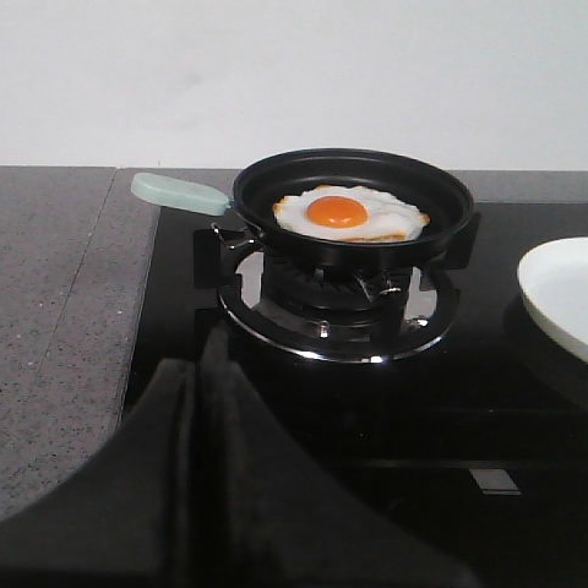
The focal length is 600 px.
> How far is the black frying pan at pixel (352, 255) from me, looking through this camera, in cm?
Around 36.5 centimeters.
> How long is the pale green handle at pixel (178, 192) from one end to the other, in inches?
About 2.5 inches.
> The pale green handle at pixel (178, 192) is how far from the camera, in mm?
Roughly 368 millimeters from the viewpoint.
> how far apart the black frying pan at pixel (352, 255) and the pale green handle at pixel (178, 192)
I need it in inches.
Straight line: 4.4 inches.
